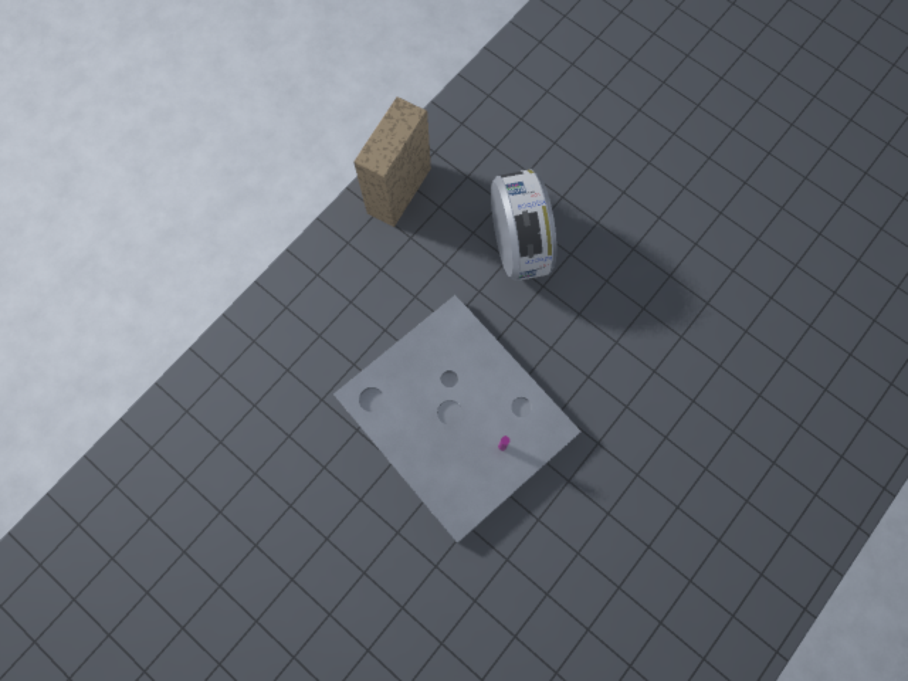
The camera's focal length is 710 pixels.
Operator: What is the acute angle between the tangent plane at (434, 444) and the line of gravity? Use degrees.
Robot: 90
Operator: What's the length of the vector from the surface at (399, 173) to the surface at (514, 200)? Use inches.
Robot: 3.8
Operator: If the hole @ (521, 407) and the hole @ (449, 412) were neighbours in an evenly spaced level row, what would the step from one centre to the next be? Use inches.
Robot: 2.2
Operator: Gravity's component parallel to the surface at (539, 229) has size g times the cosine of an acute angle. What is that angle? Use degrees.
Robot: 60
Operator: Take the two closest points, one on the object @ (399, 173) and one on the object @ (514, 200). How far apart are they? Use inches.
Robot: 2.6
